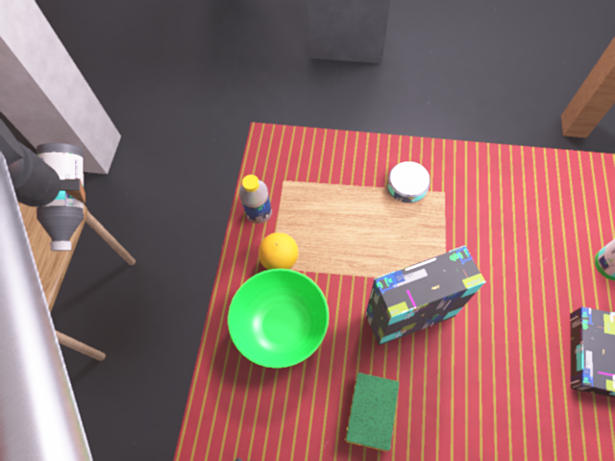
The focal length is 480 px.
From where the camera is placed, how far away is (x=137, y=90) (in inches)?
92.00

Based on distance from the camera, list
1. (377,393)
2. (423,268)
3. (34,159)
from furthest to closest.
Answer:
(377,393) > (423,268) > (34,159)

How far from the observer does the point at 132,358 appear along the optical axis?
178.7 centimetres

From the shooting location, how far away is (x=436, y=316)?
833 mm

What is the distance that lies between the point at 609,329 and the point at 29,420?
0.890 metres

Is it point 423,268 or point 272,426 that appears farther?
point 272,426

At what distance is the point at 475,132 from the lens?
2159 millimetres

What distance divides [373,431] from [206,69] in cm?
203.3

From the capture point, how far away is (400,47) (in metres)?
2.391

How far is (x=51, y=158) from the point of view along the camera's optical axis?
2.486 feet

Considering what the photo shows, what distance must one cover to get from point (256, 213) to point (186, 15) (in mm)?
1995

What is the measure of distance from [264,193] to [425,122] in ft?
4.806

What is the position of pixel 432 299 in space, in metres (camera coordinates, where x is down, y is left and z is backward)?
(0.102, -0.186, -0.717)

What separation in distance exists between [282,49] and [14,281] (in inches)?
90.14

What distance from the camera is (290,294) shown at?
92.0cm

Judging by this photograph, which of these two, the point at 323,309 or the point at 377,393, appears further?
the point at 323,309

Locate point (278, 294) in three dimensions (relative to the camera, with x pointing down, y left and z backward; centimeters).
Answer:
(12.2, 5.6, -92.2)

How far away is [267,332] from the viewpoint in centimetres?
90.1

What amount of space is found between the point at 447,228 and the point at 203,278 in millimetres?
1176

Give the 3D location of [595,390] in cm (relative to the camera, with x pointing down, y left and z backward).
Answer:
(26.9, -48.4, -81.6)

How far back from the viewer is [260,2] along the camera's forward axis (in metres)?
2.565

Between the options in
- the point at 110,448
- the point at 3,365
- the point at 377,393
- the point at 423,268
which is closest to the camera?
the point at 3,365

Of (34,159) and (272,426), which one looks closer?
(34,159)
